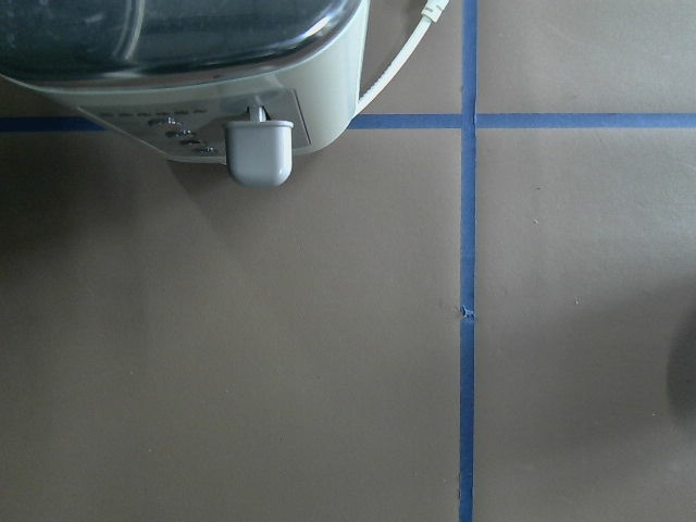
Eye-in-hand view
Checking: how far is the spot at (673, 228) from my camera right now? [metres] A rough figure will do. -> 0.35m.
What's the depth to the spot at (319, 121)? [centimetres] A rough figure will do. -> 25cm.
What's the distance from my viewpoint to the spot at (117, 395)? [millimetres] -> 358mm.
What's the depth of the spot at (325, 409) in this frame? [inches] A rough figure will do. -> 14in.
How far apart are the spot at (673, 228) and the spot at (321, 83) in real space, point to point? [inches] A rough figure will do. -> 11in.
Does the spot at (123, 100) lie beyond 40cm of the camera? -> No.
